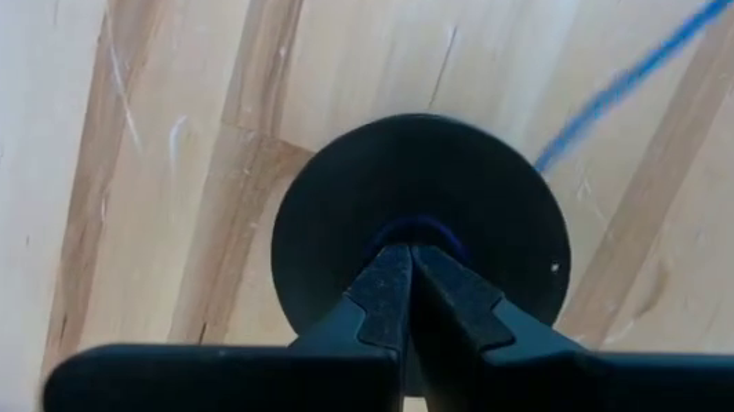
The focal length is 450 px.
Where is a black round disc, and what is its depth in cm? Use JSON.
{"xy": [324, 240], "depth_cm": 12.3}
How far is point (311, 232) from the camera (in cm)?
12.4
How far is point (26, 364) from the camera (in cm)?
15.1
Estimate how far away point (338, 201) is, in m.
0.121
